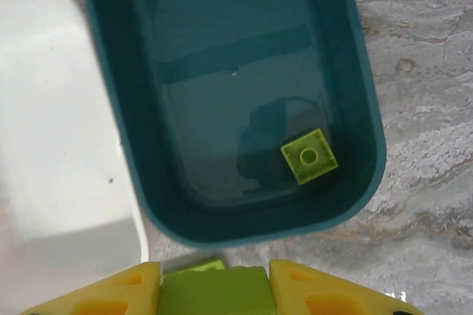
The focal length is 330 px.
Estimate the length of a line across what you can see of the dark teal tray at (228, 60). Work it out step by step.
True size ~ 16.4 cm
Opposite edges: (113, 108), (366, 56)
Size in the image = sqrt((366 - 113)**2 + (108 - 56)**2) = 258 px
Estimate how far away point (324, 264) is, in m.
0.277
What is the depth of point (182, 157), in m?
0.286
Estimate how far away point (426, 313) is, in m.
0.267
